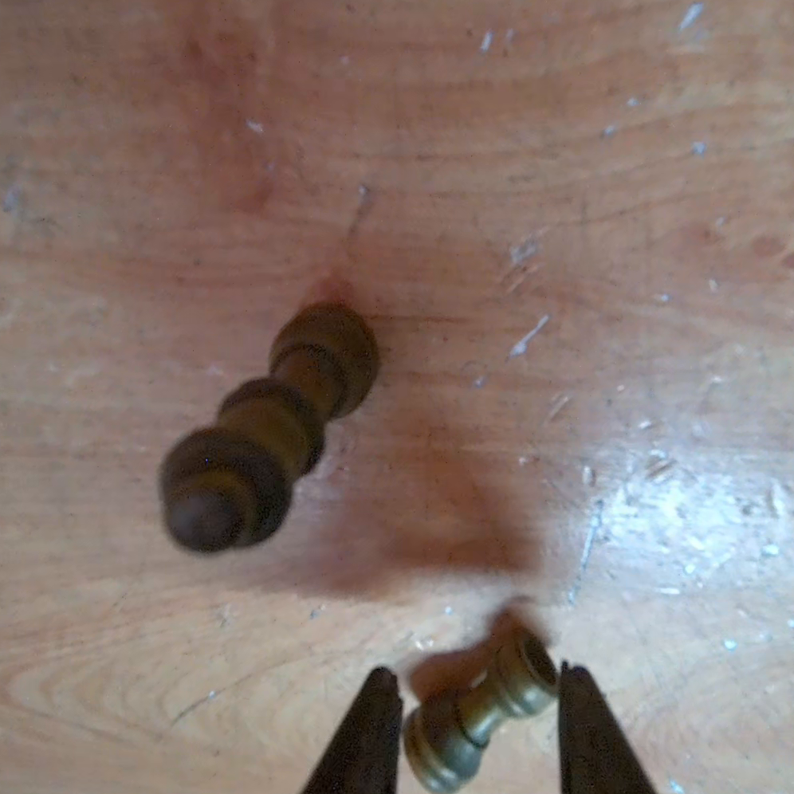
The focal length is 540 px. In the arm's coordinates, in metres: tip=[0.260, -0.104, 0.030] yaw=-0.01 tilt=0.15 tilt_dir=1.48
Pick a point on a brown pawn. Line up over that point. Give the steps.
Brown pawn: pixel (446, 734)
Where the gripper would land: (468, 619)
Offset right in the image ≈ -0.005 m
Offset up in the image ≈ -0.016 m
Image right, in the arm's axes = (cos(yaw), sin(yaw)) = (cos(-0.01), sin(-0.01)) = (1.000, -0.010)
Image up, in the arm's axes = (-sin(yaw), cos(yaw)) = (0.010, 1.000)
Move = offset right × image right + offset up × image up = -0.005 × (1.000, -0.010) + (-0.016) × (0.010, 1.000) = (-0.005, -0.016) m
New position = tip + move = (0.260, -0.104) + (-0.005, -0.016) = (0.255, -0.120) m
Distance to move = √((-0.005)² + (-0.016)²) = 0.017 m
Lined up to begin with (within 0.02 m)? 0.017 < 0.02, so yes
